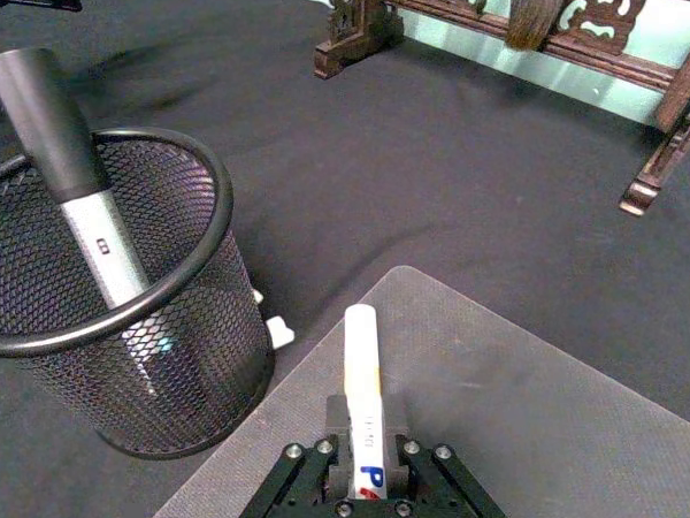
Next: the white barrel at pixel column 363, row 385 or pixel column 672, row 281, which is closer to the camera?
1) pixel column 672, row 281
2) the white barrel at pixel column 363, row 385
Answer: 2)
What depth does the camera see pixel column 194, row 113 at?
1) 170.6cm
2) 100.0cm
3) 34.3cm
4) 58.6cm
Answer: 3)
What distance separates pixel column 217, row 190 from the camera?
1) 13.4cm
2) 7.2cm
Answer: 1)
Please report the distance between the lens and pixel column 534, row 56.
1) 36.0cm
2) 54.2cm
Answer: 1)
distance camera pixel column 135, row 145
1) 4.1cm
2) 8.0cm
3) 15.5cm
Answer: 3)
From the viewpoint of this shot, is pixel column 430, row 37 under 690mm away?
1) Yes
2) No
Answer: 1)
